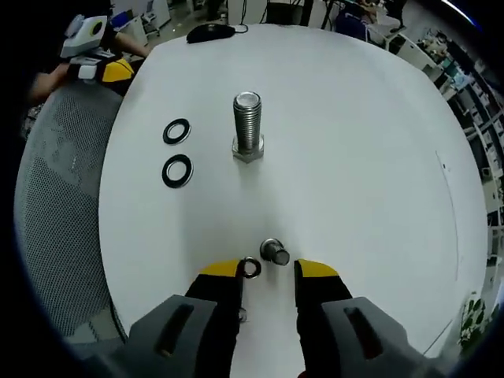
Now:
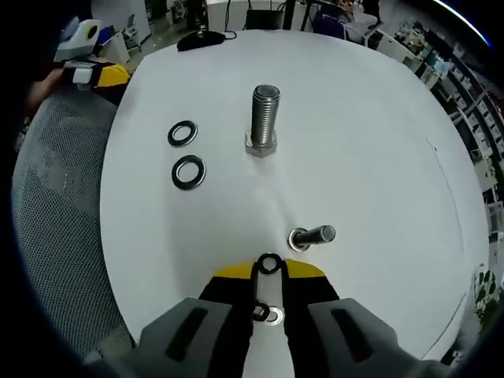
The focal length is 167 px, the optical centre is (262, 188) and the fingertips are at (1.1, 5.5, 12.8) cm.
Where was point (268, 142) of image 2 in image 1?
[252, 148]
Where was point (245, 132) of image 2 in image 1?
[234, 136]
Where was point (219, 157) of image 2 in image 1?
[207, 159]
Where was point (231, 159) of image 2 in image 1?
[217, 162]
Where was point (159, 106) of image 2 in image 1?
[160, 102]
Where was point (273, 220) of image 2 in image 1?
[254, 225]
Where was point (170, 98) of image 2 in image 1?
[171, 94]
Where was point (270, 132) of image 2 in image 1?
[255, 139]
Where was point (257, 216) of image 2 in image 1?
[236, 219]
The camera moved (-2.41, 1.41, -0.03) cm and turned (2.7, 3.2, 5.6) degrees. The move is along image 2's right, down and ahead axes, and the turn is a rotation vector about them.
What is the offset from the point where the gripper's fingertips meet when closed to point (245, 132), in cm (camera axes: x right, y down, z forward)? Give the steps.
In image 1: (234, 136)
Lens distortion: small
Corrected for the turn = (234, 136) rotated by (-2.7, -3.2, -5.6) degrees = (220, 147)
Disparity in x = 220 − 245 = -25 px
Pixels from centre = 220 − 262 = -42 px
Depth = (focal length × move right − pixels from centre × move ahead) / disparity = (167 × (-2.41) − (-42) × (-0.03)) / (-25) = (-402.47 − 1.26) / (-25) = -403.73 / (-25) = 16.1 cm
Right of the camera ≈ -1.7 cm
Down from the camera ≈ -5.6 cm
Offset = (right, down, depth) − fingertips = (-1.7, -5.6, 16.1) − (1.1, 5.5, 12.8) = (-2.8, -11.1, 3.3) cm
Between the fingers? no
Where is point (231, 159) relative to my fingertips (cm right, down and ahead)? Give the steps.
In image 1: (217, 162)
Lens distortion: small
Corrected for the turn = (217, 162) rotated by (-2.7, -3.2, -5.6) degrees = (205, 175)
Disparity in x = 205 − 231 = -26 px
Pixels from centre = 205 − 262 = -57 px
Depth = (focal length × move right − pixels from centre × move ahead) / disparity = (167 × (-2.41) − (-57) × (-0.03)) / (-26) = (-402.47 − 1.71) / (-26) = -404.18 / (-26) = 15.5 cm
Right of the camera = (x − centre x) × depth / focal length = (231 − 262) × 15.5 / 167 = -2.9 cm
Down from the camera = (y − centre y) × depth / focal length = (159 − 188) × 15.5 / 167 = -2.7 cm
Offset = (right, down, depth) − fingertips = (-2.9, -2.7, 15.5) − (1.1, 5.5, 12.8) = (-4.0, -8.2, 2.7) cm
Between the fingers? no
